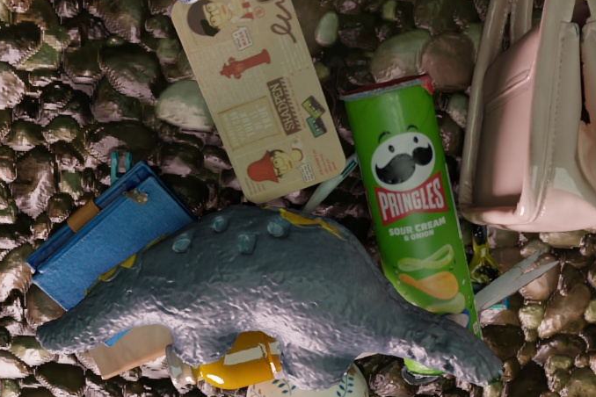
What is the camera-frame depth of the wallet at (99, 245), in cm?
66.7
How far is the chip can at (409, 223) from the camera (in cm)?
64.5
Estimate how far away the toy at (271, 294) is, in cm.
61.5
